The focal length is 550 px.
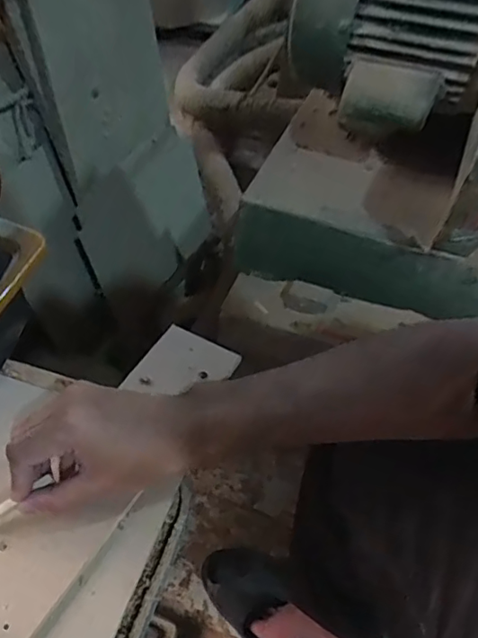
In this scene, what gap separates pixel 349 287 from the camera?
0.813 m

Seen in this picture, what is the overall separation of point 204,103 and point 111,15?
0.584m

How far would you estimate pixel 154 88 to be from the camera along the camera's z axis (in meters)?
1.197

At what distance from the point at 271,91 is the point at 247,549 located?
157.0 cm

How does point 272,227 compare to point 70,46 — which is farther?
point 70,46

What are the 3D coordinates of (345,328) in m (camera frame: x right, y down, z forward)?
(0.137, 0.022, 0.783)

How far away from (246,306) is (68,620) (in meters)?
0.557

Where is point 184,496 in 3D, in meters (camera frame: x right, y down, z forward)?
(-0.041, 0.137, 0.406)

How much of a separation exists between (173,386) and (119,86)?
84.3 cm

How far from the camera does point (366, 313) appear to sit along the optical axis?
81.2 cm

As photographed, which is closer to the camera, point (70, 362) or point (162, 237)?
point (70, 362)

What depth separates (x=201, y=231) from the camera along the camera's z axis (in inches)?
52.25

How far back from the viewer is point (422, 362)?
39.7 cm

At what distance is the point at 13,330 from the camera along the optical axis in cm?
15.8

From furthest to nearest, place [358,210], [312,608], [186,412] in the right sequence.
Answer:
1. [358,210]
2. [312,608]
3. [186,412]

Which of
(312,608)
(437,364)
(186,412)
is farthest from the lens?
(312,608)

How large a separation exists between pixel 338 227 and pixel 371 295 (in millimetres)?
106

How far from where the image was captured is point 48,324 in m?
1.052

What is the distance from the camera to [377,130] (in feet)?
2.537

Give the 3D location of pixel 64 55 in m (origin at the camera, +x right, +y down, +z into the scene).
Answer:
(-0.300, -0.421, 1.021)

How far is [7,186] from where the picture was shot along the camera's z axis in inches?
38.86

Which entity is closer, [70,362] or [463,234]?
[463,234]

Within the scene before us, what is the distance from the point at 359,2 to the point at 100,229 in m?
0.556
